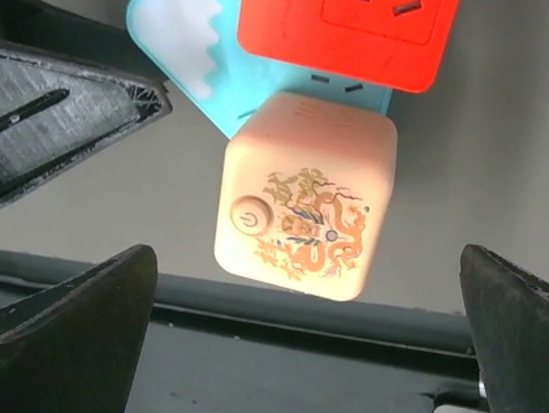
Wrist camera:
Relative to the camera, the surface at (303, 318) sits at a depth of 31.9 centimetres.
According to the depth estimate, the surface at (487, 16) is 19.8 centimetres from the camera.
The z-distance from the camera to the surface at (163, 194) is 32.0 centimetres.
